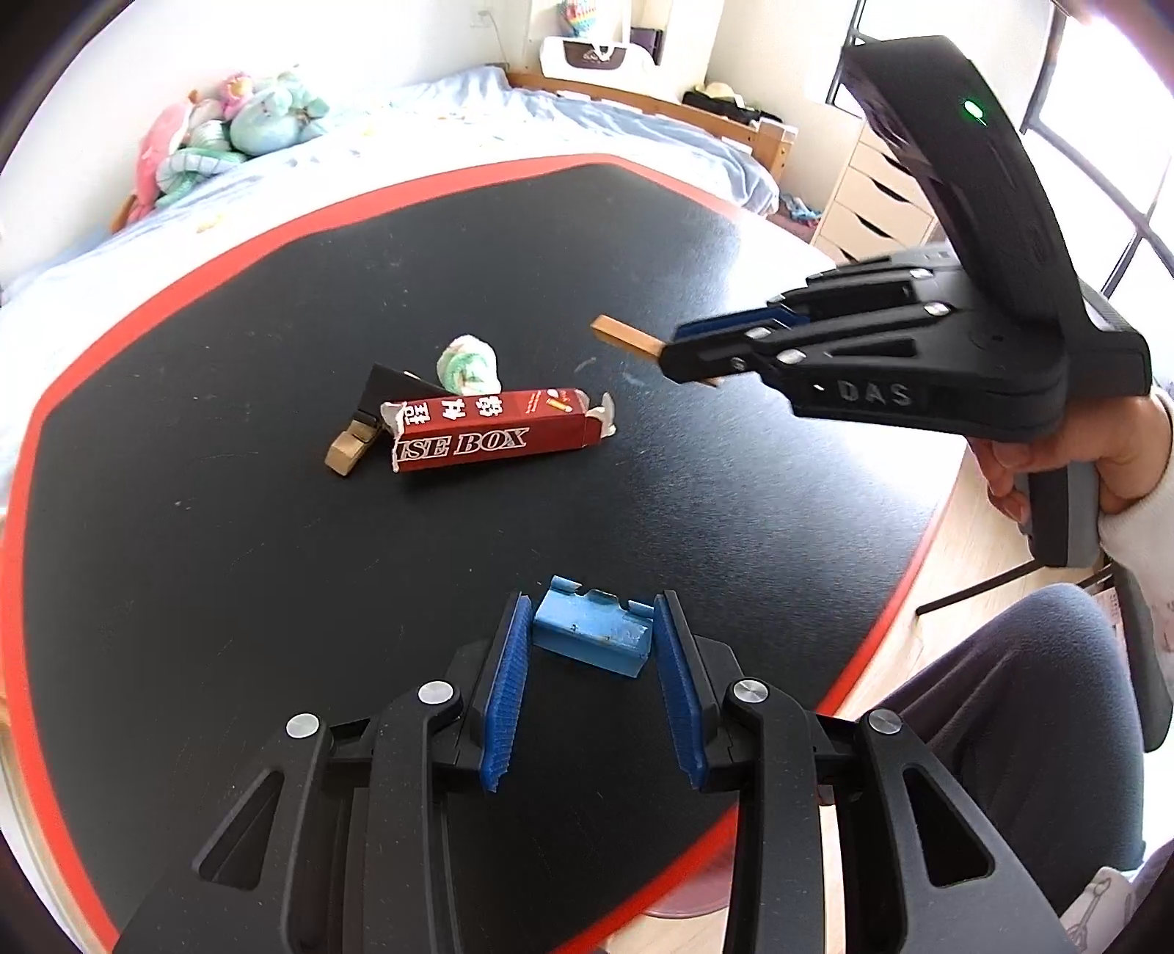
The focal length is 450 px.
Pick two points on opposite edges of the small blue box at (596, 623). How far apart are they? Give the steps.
Real size ≈ 2.1 cm
Edges: (583, 663), (606, 593)
Size in pixels = √((606 - 583)² + (663 - 593)²) = 74 px
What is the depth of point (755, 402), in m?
0.221
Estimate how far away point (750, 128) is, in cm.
66.9
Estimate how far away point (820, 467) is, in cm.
20.4
